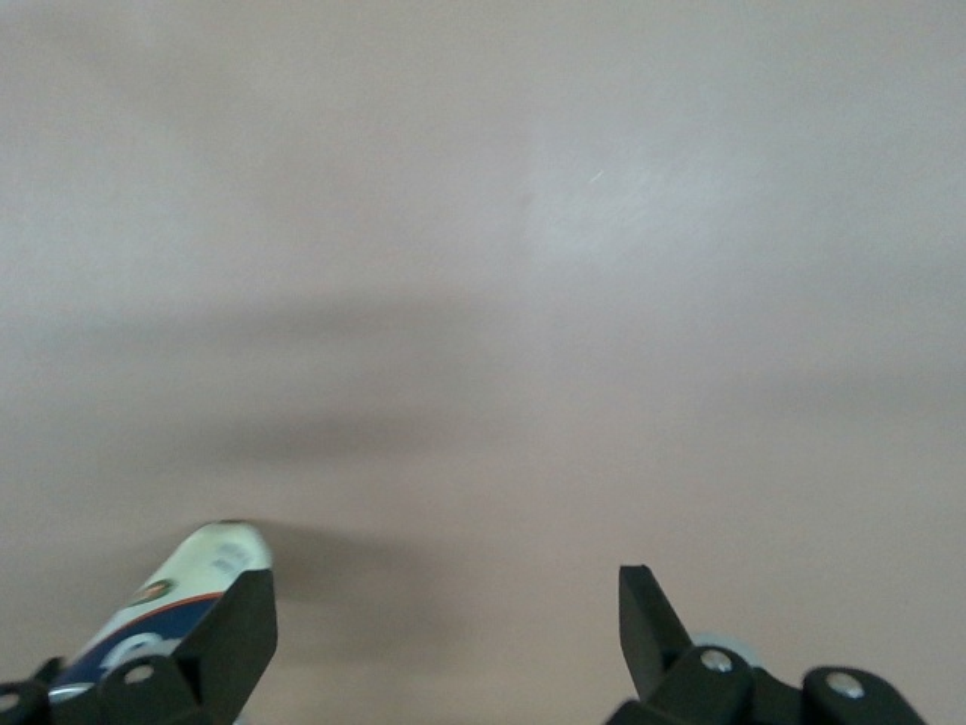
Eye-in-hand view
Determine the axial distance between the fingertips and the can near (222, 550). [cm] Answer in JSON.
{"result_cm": 26.9}
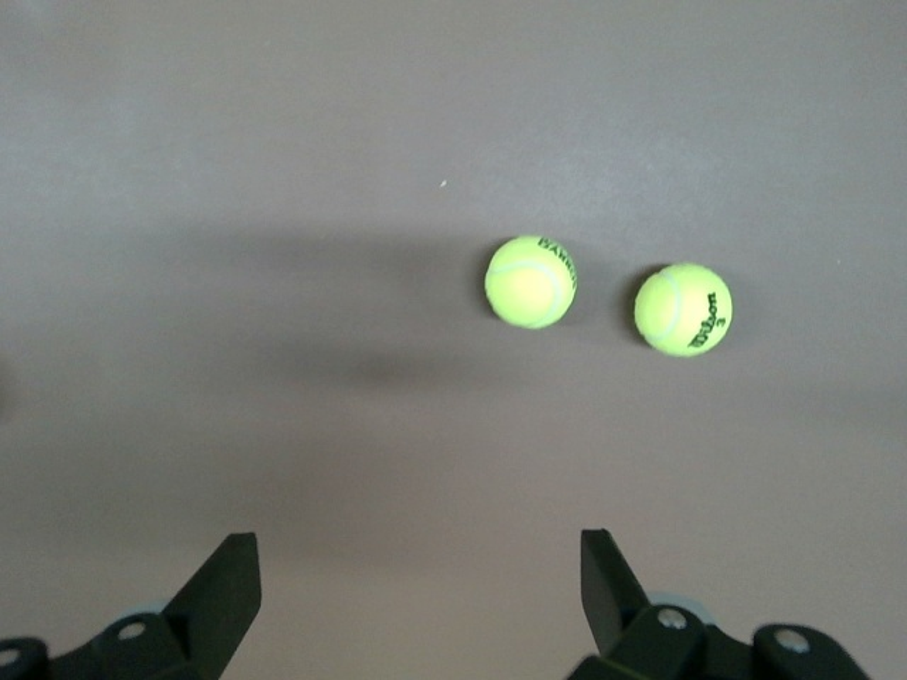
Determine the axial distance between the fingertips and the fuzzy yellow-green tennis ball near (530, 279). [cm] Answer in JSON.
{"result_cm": 22.9}
